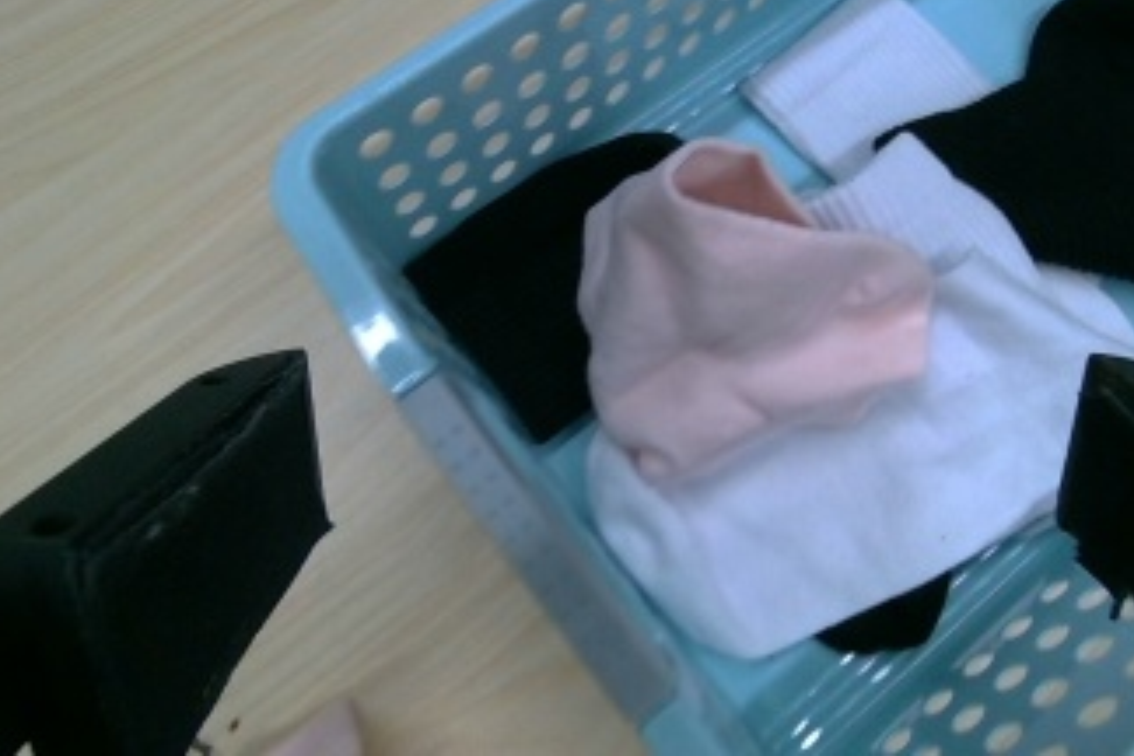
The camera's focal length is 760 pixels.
Question: When a scanner sweeps this picture from top to bottom, does it reach the pink sock at pixel (736,313) later than the white sock at pixel (855,509)?
A. no
B. yes
Answer: A. no

Question: After a quarter turn clockwise of the image, which of the white sock at pixel (855,509) or the pink sock at pixel (736,313) lies closer to the left edge?
A. the pink sock
B. the white sock
Answer: B. the white sock

